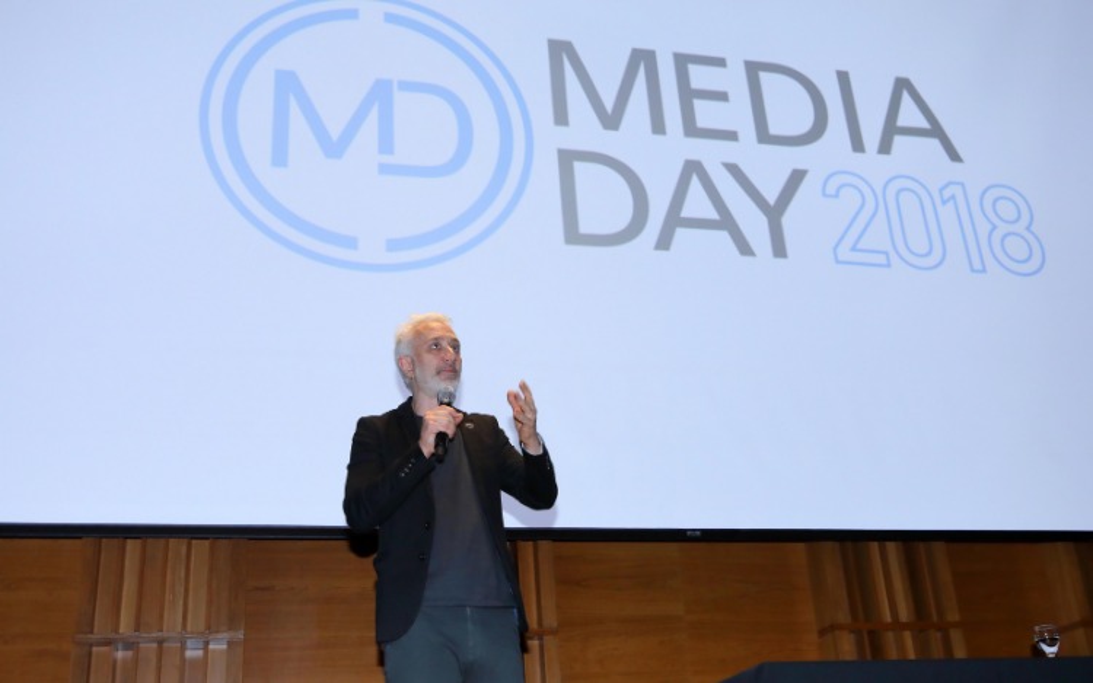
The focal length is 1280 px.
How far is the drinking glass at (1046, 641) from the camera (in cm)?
282.8
